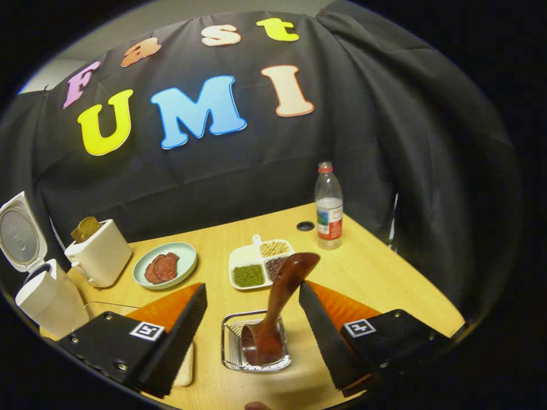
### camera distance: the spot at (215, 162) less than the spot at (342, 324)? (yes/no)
No.

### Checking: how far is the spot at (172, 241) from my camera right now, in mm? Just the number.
561

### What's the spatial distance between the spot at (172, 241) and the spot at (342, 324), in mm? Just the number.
631

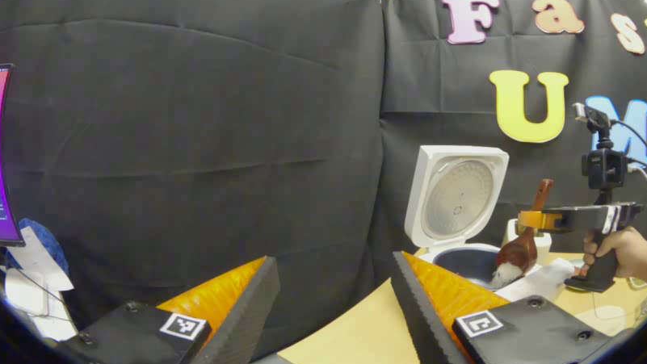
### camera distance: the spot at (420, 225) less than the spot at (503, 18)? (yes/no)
Yes.

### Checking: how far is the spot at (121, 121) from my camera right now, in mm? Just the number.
463

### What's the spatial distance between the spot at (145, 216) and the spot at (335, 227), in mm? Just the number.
740

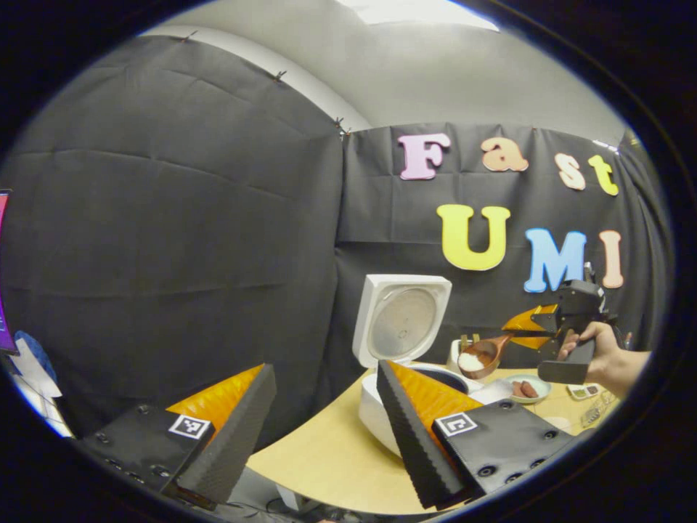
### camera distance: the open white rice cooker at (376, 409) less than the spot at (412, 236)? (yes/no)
Yes.

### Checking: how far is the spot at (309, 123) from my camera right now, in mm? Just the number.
1062

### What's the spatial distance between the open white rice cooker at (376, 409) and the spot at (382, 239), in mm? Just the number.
908

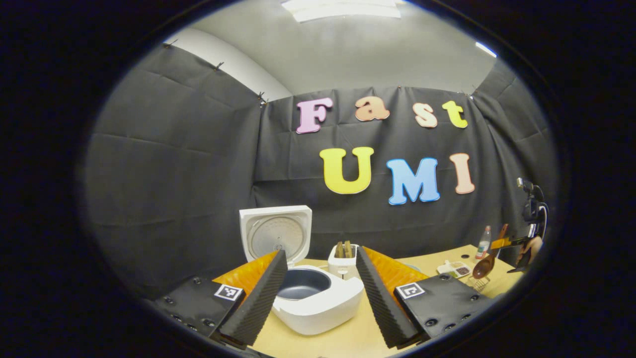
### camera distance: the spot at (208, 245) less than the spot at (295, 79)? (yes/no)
Yes.

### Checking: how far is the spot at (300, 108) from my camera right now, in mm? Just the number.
1213

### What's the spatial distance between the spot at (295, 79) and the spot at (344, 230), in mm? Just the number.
3129

